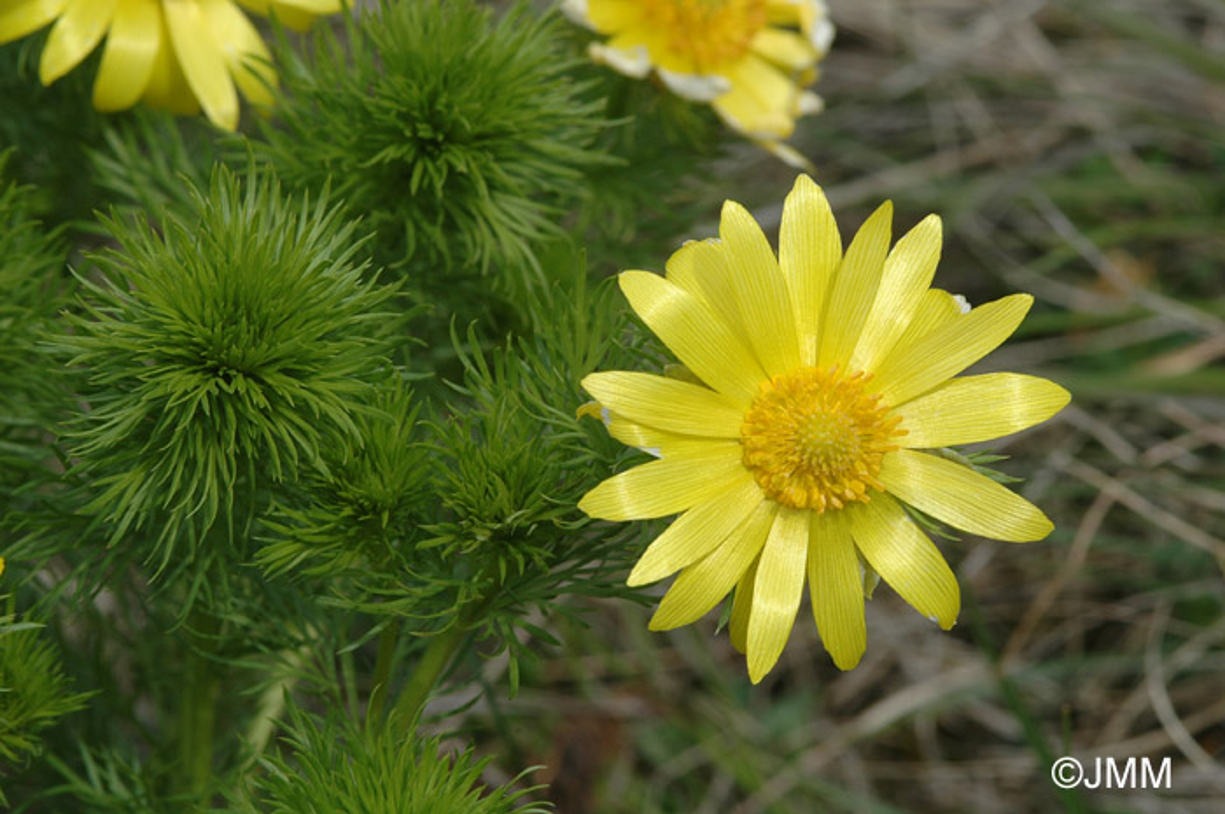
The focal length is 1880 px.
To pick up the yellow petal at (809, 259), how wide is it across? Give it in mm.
Approx. 8 mm.

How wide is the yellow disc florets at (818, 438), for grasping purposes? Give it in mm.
Approx. 20 mm.

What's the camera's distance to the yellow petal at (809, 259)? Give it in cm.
Approx. 23.2 cm.

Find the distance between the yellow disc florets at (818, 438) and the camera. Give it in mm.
Approx. 224 mm.

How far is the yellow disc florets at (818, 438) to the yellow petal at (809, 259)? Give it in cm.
Approx. 2.3 cm.

